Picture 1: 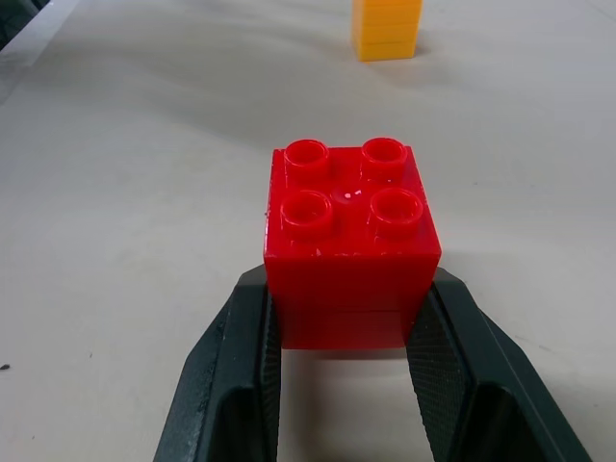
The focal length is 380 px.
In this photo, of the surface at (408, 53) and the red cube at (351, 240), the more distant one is the surface at (408, 53).
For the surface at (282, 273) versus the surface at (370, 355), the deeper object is the surface at (370, 355).
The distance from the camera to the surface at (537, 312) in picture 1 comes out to 10.9 cm.
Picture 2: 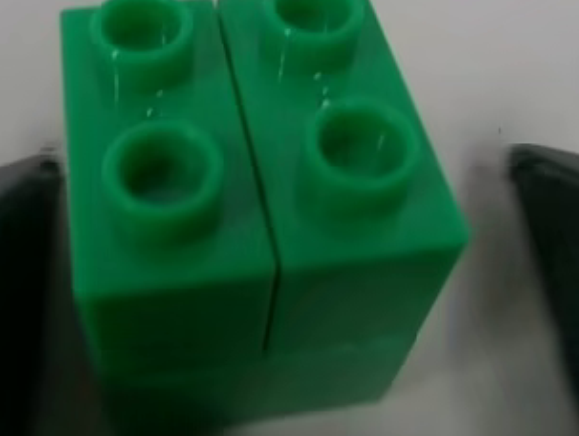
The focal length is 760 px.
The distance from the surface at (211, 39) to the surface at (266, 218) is 2.3 cm.
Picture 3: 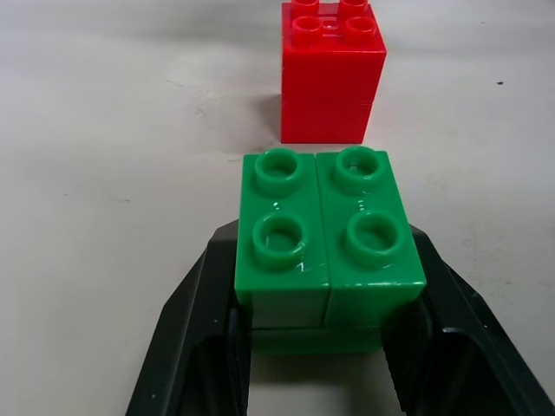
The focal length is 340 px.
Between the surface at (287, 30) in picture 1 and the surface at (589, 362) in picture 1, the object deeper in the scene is the surface at (287, 30) in picture 1.
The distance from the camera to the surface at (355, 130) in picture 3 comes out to 12.8 cm.
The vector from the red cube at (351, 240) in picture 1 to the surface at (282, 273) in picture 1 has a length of 1.4 cm.
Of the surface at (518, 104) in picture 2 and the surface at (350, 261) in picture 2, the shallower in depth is the surface at (350, 261) in picture 2.
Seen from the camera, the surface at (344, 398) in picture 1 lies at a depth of 9.3 cm.
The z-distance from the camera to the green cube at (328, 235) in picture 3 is 6.8 cm.
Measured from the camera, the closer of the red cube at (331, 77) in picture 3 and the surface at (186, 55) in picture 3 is the red cube at (331, 77) in picture 3.
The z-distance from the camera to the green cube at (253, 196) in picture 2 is 7.0 cm.
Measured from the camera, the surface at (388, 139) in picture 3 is 13.2 cm away.
